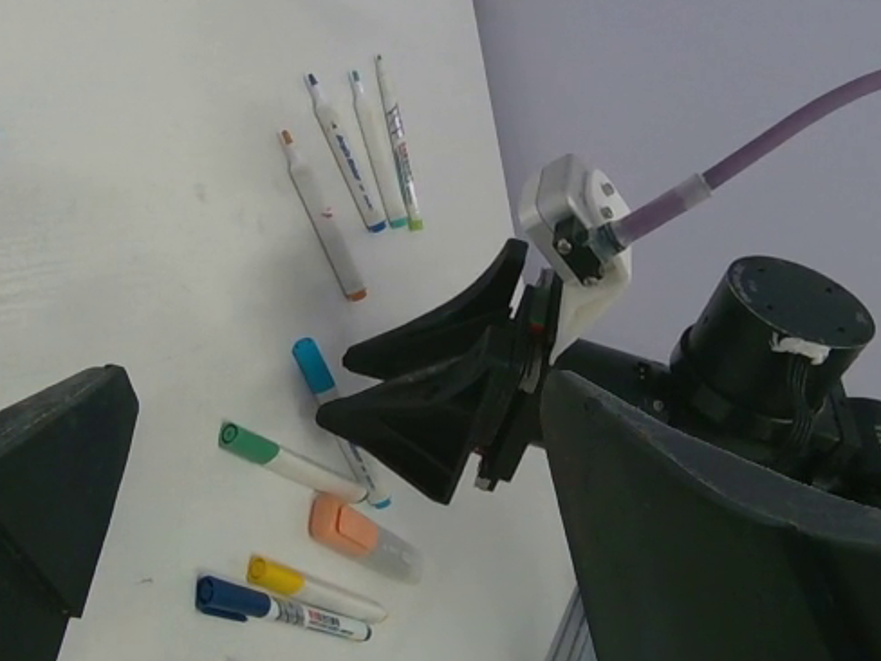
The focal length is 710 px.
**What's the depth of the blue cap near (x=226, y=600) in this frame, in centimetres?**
29.6cm

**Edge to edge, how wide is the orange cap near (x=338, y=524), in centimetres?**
2.2cm

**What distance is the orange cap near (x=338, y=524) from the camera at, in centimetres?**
36.9cm

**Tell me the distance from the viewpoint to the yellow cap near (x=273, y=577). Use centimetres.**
32.6cm

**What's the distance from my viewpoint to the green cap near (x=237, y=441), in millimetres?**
319mm

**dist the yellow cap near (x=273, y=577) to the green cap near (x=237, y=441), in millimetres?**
67mm

